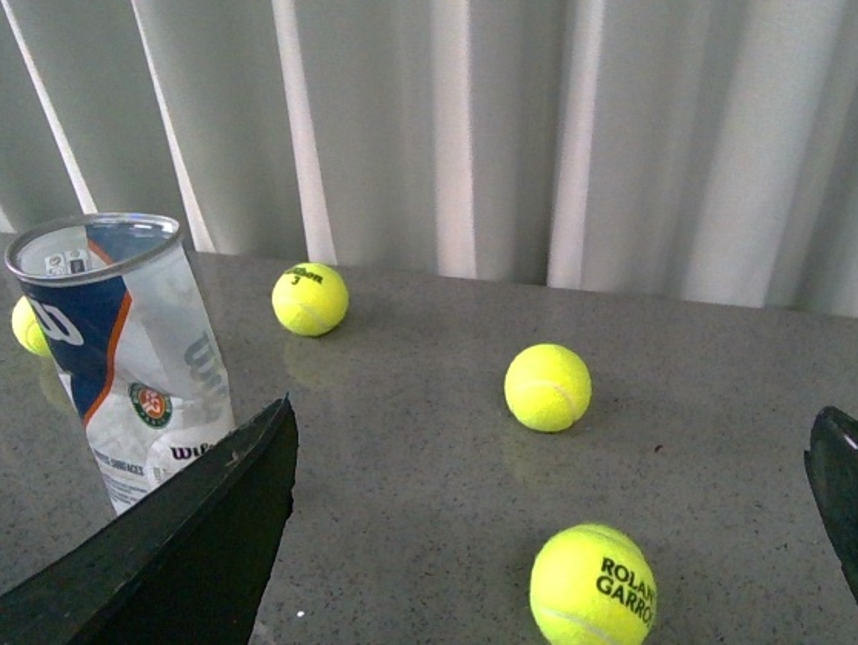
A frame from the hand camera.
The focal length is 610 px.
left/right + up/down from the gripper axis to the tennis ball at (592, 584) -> 4.1 cm to the right, 20.9 cm down
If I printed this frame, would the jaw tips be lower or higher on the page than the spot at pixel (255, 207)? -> lower
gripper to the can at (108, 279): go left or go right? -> left
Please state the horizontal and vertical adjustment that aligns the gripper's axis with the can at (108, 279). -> 16.3 cm to the left, 5.1 cm down
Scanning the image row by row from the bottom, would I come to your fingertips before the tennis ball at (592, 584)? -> no
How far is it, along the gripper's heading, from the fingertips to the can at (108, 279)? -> about 13.6 cm
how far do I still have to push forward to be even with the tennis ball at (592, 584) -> about 11.0 cm
